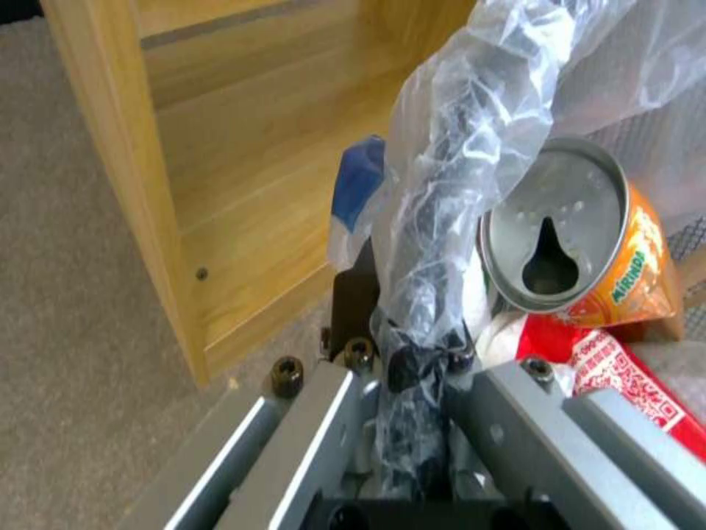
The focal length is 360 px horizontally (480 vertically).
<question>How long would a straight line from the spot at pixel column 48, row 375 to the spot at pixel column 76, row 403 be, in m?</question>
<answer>About 0.045 metres.</answer>
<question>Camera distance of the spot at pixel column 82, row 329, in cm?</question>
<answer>About 46.2 centimetres.</answer>
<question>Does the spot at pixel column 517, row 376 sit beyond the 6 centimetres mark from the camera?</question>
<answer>Yes.</answer>
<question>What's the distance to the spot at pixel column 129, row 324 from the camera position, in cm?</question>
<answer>About 47.8 centimetres.</answer>
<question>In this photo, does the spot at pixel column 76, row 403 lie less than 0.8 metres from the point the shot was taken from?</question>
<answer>Yes.</answer>
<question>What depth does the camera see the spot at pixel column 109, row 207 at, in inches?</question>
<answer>About 21.1 inches.</answer>
